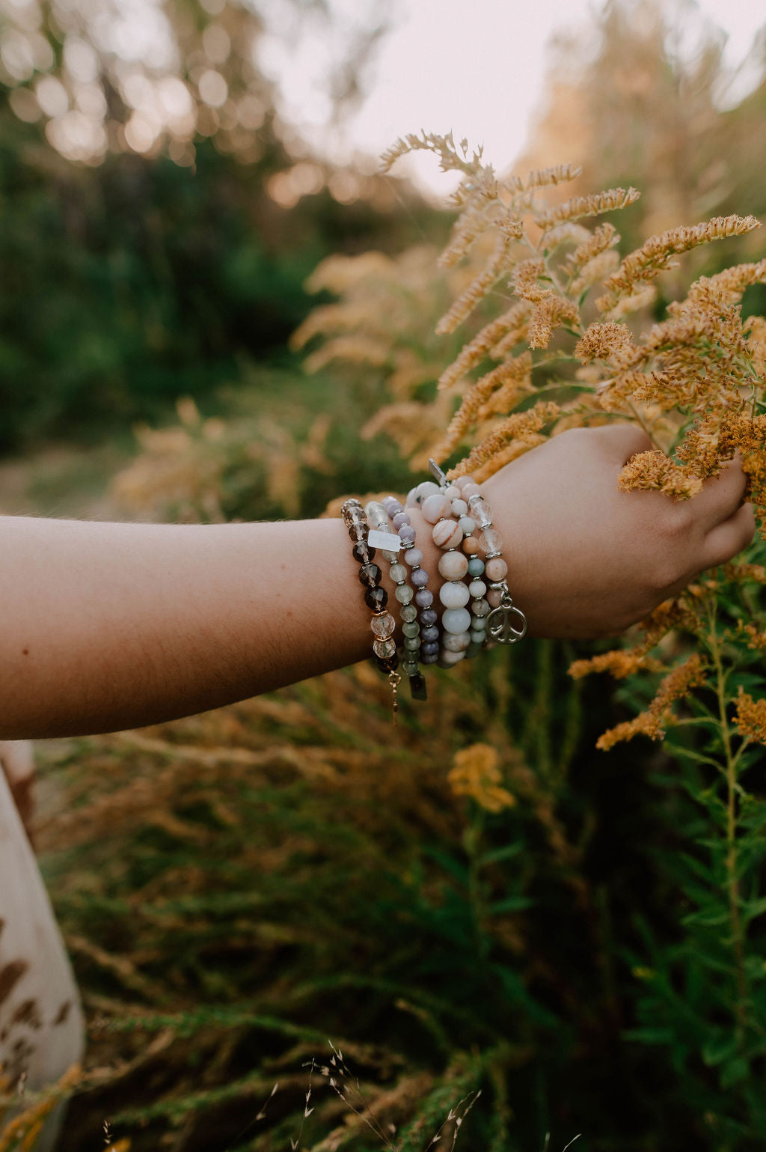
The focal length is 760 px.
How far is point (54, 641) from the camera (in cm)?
22.5
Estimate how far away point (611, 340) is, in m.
0.220
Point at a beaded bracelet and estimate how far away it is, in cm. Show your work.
Pixel: (373, 593)
Opposite edges: (350, 499), (394, 715)
Apparent span = sqrt((394 - 350)**2 + (715 - 499)**2) = 220 px
Real span ~ 7.6 cm
Distance = focal length * real span / apparent span = 760 * 7.6 / 220 = 26.3 cm
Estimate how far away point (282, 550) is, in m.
0.260
